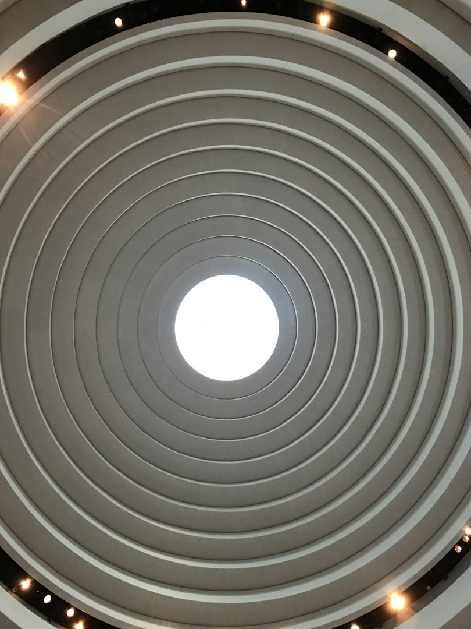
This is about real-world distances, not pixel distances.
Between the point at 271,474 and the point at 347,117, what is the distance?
438 inches

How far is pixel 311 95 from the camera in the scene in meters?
12.9

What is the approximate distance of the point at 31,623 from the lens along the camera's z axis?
37.4ft

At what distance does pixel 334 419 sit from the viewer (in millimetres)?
15036

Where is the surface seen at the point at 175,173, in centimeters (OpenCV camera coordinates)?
(-179, -418, 1387)

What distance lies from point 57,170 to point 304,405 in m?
10.3

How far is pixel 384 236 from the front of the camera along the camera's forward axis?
13.8 m

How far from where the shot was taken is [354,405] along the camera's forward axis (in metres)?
15.0

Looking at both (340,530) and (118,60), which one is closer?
(118,60)

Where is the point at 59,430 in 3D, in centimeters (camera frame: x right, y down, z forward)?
(-529, 348, 1396)

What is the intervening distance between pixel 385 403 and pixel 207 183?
887 centimetres

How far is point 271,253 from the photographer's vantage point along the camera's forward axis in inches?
594

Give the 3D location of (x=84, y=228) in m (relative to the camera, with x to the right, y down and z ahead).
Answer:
(-4.45, -2.52, 13.72)

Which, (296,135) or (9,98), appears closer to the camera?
(9,98)

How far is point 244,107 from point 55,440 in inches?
437

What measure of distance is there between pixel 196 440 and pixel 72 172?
896 cm

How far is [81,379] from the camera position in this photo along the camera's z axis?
47.1 feet

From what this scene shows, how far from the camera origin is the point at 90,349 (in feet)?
47.5

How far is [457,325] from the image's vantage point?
13.3 m

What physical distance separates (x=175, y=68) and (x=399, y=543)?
14.6m
